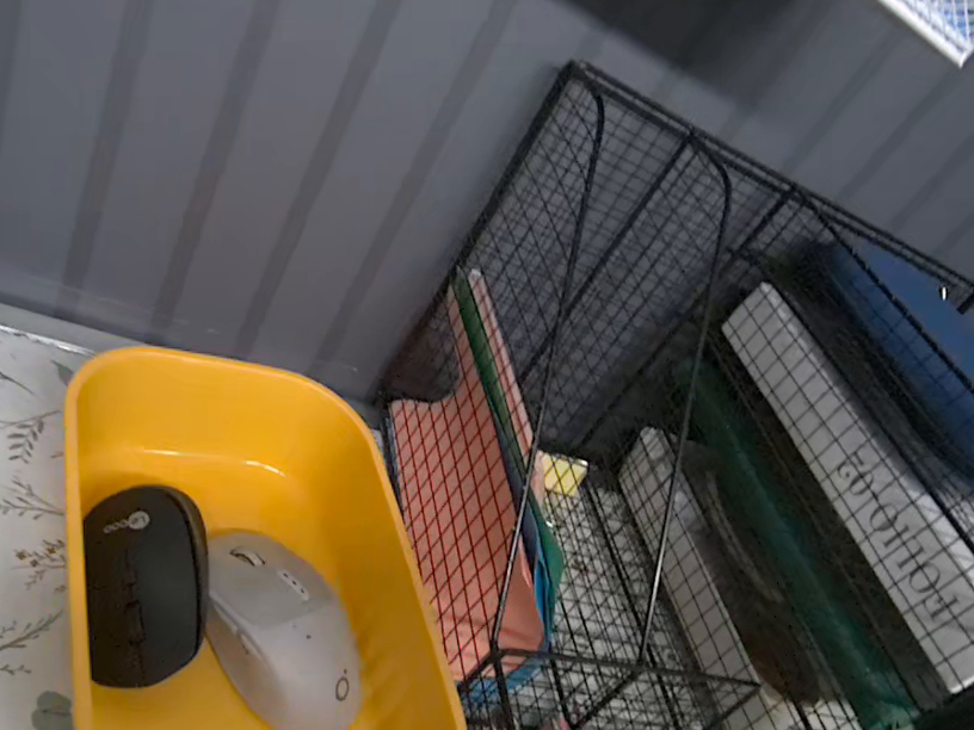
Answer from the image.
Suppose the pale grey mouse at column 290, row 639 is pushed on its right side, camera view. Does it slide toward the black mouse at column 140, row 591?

yes

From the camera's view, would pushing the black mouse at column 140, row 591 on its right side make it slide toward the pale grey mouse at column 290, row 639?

no

